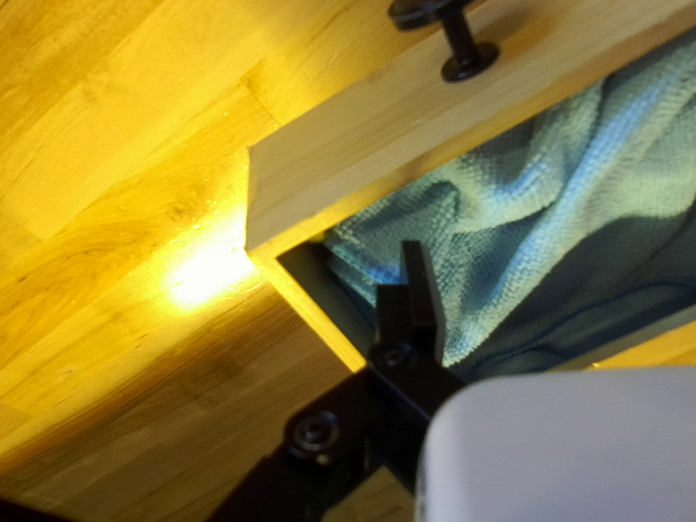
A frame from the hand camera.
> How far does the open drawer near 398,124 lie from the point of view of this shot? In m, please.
0.148 m
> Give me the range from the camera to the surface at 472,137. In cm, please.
13.0 cm
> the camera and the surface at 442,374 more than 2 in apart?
yep
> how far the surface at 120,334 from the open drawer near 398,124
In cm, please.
28.4 cm
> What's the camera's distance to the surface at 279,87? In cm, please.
27.0 cm
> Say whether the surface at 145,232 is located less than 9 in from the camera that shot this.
nope
